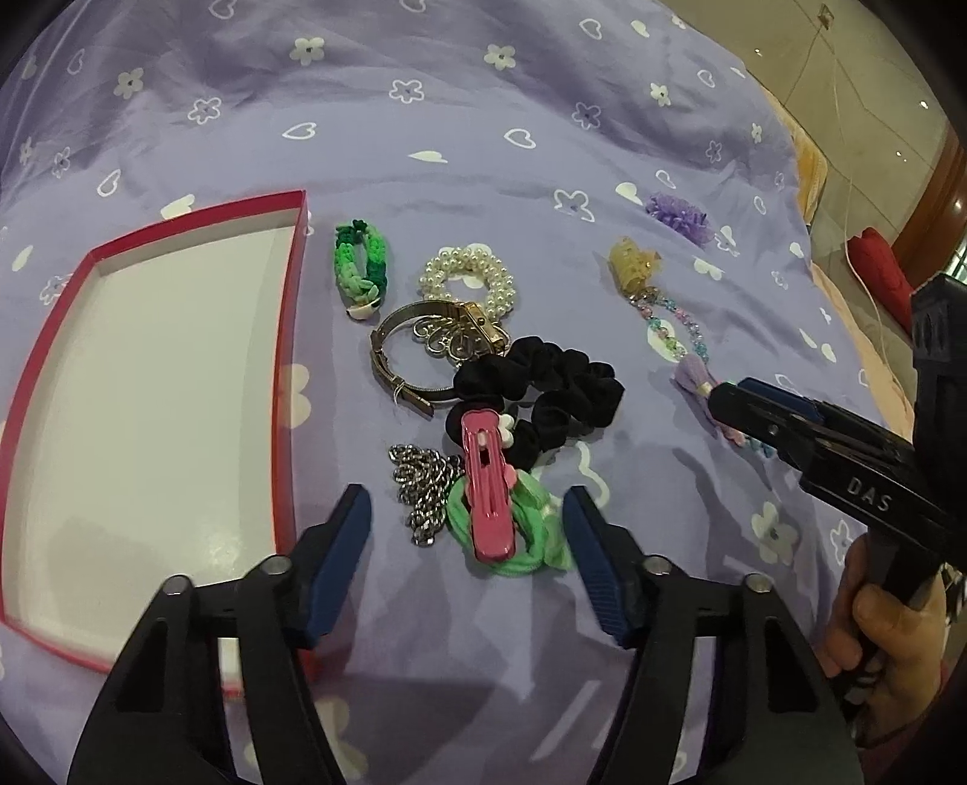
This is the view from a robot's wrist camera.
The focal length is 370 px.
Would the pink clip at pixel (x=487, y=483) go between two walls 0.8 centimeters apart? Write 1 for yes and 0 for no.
0
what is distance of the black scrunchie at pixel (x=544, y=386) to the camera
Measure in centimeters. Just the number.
16.5
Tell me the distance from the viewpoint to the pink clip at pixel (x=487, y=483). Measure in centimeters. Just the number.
13.4
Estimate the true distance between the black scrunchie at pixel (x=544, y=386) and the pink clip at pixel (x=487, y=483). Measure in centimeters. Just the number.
5.5
